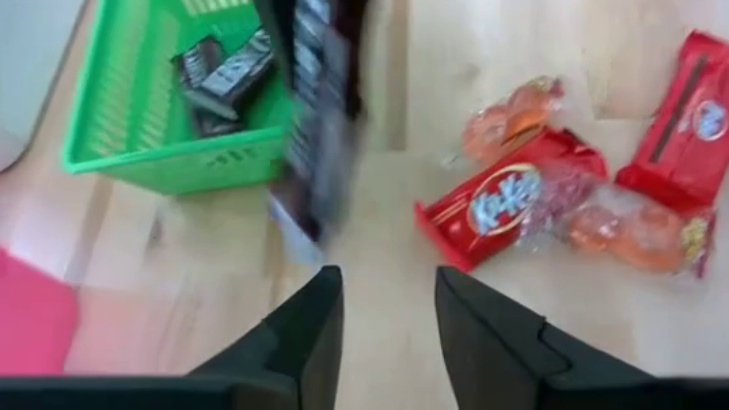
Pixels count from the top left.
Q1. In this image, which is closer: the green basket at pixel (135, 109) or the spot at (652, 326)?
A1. the spot at (652, 326)

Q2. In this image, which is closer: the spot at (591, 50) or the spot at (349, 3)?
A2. the spot at (349, 3)

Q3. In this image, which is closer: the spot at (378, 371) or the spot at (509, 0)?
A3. the spot at (378, 371)

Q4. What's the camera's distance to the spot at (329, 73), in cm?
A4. 10.7 centimeters

